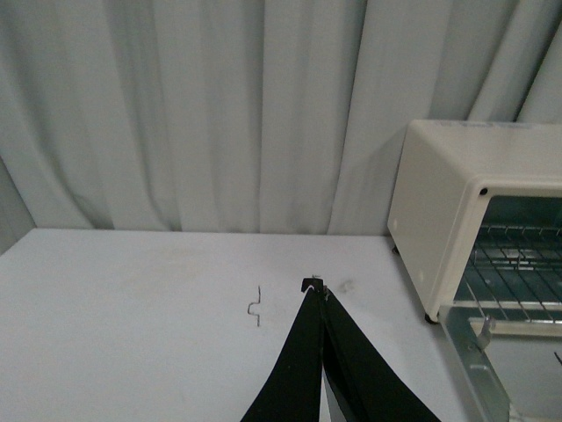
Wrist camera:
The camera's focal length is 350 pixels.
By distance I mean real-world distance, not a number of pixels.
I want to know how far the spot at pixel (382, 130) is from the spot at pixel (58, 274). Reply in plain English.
Close to 49.5 cm.

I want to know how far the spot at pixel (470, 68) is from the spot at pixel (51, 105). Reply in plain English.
Close to 55.9 cm.

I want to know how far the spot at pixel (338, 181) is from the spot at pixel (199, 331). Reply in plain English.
Close to 28.2 cm.

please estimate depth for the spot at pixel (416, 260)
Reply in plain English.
Estimated at 43.5 cm.

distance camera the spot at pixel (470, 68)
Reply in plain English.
Its depth is about 44.6 cm.

